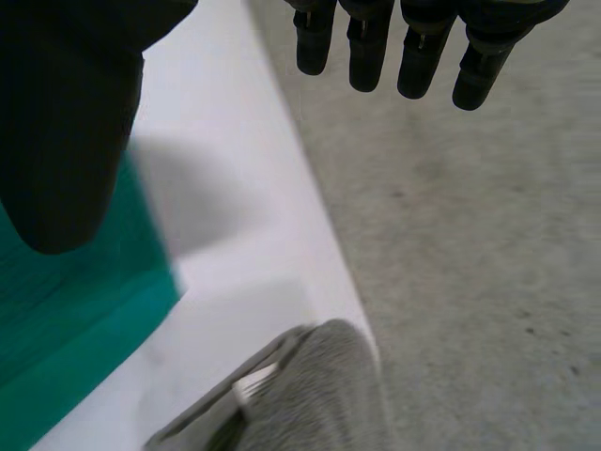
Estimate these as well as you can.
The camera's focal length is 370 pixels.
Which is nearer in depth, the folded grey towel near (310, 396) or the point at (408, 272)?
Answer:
The folded grey towel near (310, 396).
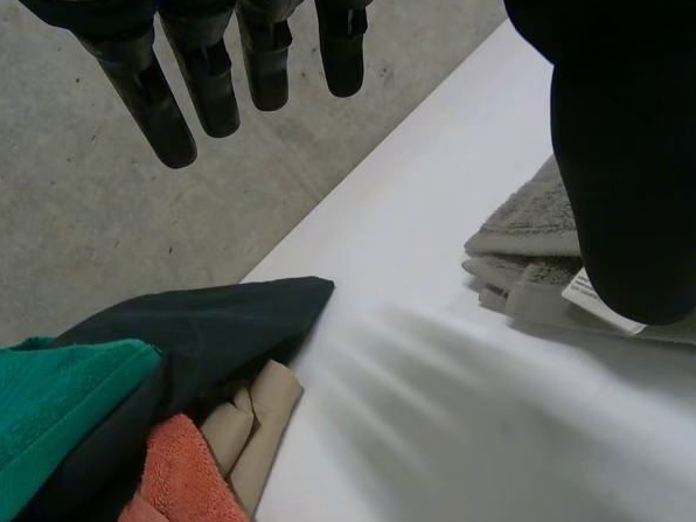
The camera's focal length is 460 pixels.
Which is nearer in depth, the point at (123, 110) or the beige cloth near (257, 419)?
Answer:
The beige cloth near (257, 419).
